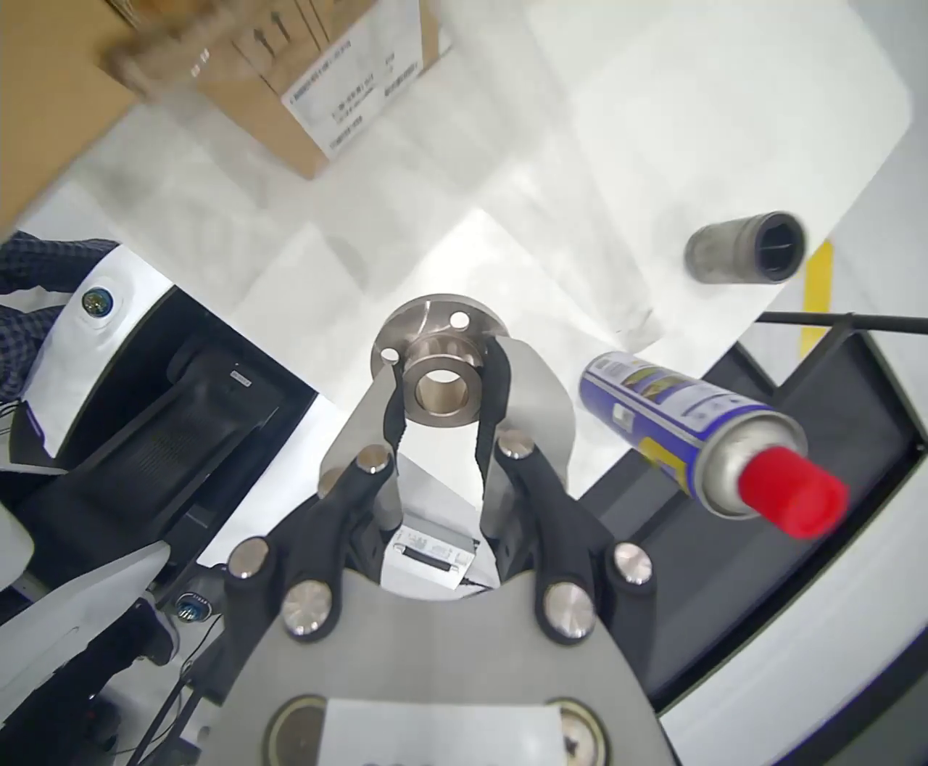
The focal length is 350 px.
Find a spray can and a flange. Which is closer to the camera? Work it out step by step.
Spray can: at (680, 423), depth ≈ 19.5 cm
Flange: at (438, 346), depth ≈ 12.8 cm
Compare the depths: 12.8 < 19.5
Answer: flange
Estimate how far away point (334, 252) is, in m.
0.29
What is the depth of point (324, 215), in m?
0.29
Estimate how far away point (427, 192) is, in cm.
28.4
